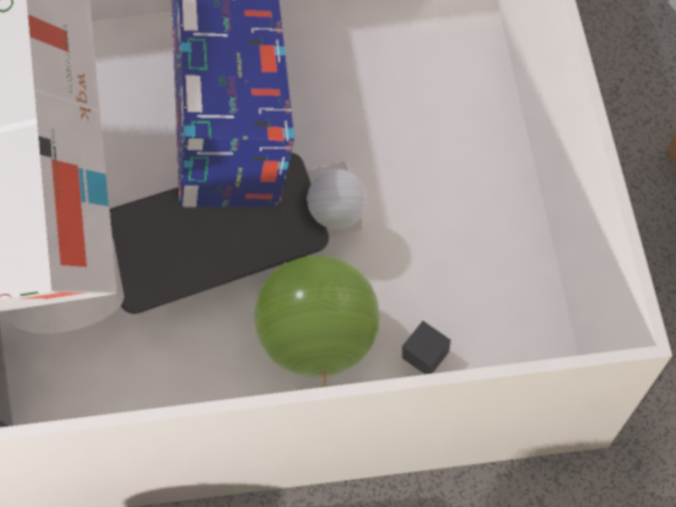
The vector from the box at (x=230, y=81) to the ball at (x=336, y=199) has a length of 0.102 meters.
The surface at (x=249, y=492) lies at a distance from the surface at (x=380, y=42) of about 0.363 meters.
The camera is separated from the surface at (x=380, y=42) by 0.808 meters.
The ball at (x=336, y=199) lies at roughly 0.671 meters from the camera.
